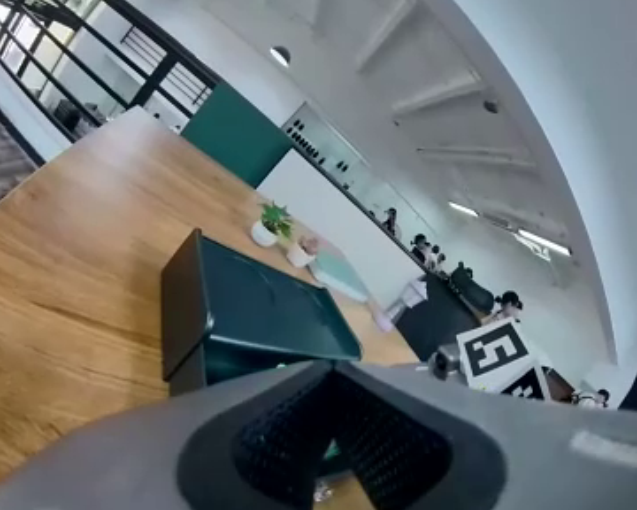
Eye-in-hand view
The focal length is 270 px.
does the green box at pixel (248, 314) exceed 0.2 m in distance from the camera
yes

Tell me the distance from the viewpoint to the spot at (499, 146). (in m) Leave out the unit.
3.384

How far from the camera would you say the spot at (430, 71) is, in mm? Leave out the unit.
3228

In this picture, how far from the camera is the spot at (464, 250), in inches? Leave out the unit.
204.9

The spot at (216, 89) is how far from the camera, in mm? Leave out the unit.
989

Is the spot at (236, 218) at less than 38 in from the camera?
yes

